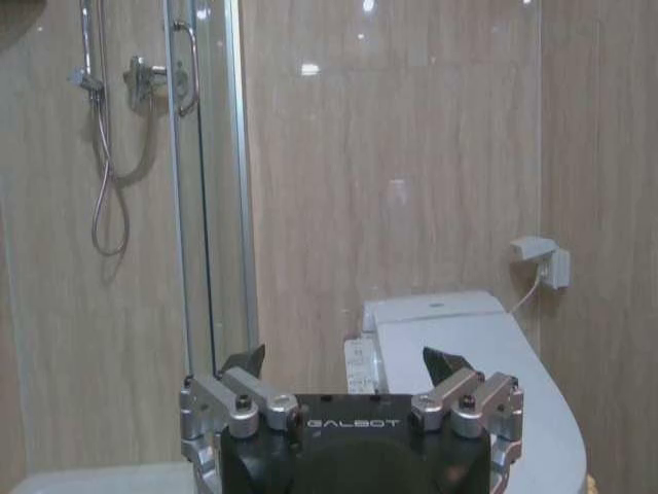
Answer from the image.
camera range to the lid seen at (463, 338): 0.823 m
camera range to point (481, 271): 1.146 m
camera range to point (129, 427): 1.083 m
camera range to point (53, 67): 1.066 m
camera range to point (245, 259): 1.079 m
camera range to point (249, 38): 1.080 m
